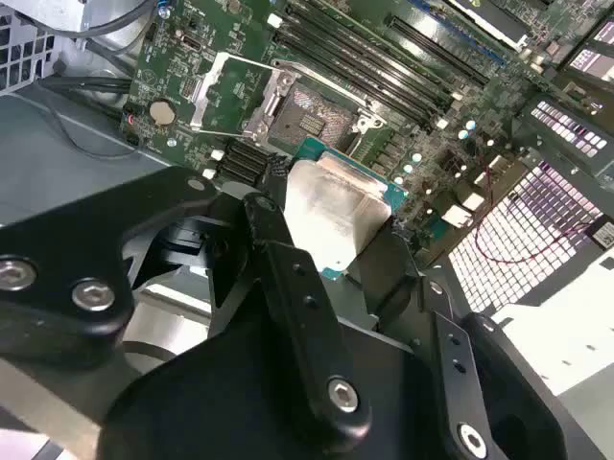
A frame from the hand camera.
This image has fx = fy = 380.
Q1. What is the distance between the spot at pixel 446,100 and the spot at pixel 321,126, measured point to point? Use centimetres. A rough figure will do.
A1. 10 centimetres

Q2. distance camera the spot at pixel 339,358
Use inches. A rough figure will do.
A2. 3 inches

